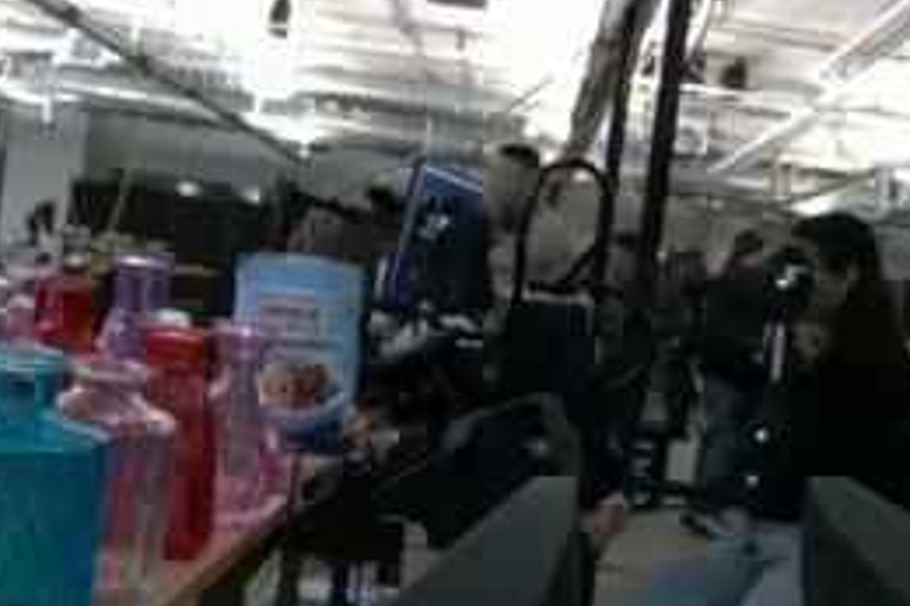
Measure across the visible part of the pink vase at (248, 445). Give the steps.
Real size ≈ 11.1 cm
Edges: (245, 326), (251, 519)
Size in the image = √((251 − 245)² + (519 − 326)²) = 193 px
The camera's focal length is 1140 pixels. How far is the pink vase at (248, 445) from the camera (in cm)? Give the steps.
Depth = focal length × real size ÷ size in the image = 1140 × 11.1 ÷ 193 = 65.6 cm
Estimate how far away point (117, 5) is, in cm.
417.0
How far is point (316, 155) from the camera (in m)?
4.428
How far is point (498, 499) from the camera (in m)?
0.567
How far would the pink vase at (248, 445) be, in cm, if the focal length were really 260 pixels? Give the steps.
Depth = focal length × real size ÷ size in the image = 260 × 11.1 ÷ 193 = 15.0 cm
